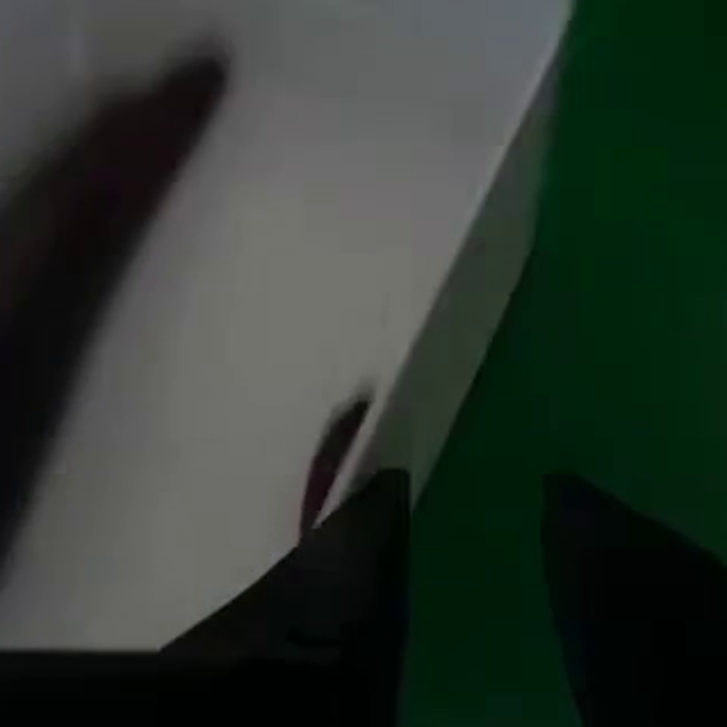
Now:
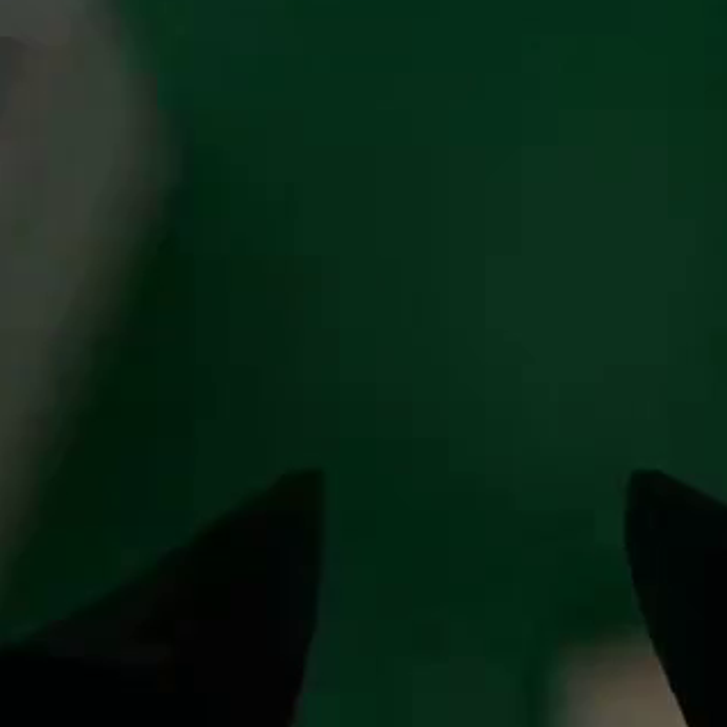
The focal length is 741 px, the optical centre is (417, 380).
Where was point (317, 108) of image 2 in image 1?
[686, 215]
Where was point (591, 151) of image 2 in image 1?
out of view
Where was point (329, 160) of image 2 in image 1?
[698, 277]
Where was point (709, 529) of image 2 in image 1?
on the gripper
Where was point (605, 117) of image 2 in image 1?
out of view
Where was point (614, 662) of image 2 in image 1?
out of view
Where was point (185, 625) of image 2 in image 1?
on the gripper
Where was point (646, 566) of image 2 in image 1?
on the gripper
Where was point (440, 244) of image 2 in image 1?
out of view
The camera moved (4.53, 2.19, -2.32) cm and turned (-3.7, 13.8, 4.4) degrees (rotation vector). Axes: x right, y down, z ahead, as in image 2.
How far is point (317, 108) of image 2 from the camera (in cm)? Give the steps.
Match in image 1: (686, 215)
Lens distortion: small
Without the rotation = (686, 215) rotated by (3.7, -13.8, -4.4) degrees = (485, 161)
Shift in x = 485 - 317 = 168 px
Pixels from centre = 485 - 417 = 68 px
Depth = (focal length · move right - pixels from centre · move ahead) / shift = (741 · 4.53 - 68 · (-2.32)) / 168 = (3356.73 - (-157.76)) / 168 = 3514.49 / 168 = 20.9 cm
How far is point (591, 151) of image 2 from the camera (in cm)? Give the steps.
Match in image 1: out of view, so can't triangulate
Depth ≈ 20.8 cm
